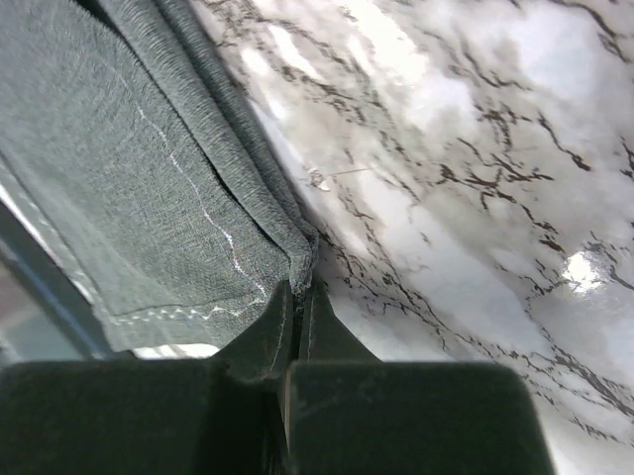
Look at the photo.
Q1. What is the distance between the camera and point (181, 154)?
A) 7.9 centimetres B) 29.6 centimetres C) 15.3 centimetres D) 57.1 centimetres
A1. C) 15.3 centimetres

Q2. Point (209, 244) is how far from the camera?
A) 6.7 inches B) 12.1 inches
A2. A) 6.7 inches

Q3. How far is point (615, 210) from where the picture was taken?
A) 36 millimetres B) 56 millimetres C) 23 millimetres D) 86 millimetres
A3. D) 86 millimetres

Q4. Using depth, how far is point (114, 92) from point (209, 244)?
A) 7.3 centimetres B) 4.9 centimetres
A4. A) 7.3 centimetres

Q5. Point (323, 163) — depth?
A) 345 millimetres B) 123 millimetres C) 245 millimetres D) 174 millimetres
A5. B) 123 millimetres

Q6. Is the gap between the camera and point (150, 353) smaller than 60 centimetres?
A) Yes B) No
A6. A) Yes

